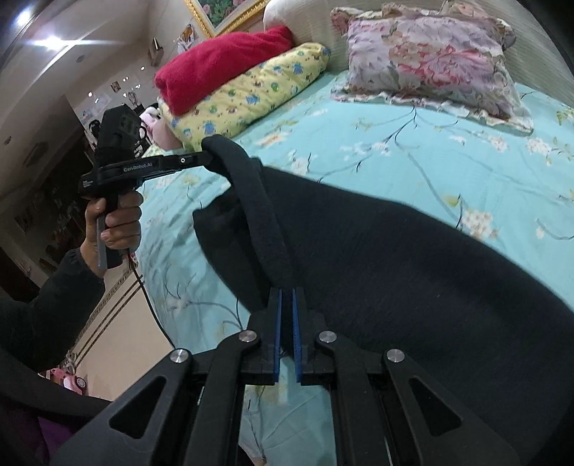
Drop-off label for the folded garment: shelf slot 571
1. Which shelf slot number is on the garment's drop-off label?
Shelf slot 571
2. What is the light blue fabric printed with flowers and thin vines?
A bed sheet
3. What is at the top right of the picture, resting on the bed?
It is a pillow with a ruffled edge and a floral print.
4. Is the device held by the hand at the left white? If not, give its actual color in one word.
Black
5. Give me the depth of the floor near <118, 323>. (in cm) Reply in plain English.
It's roughly 152.6 cm from the lens.
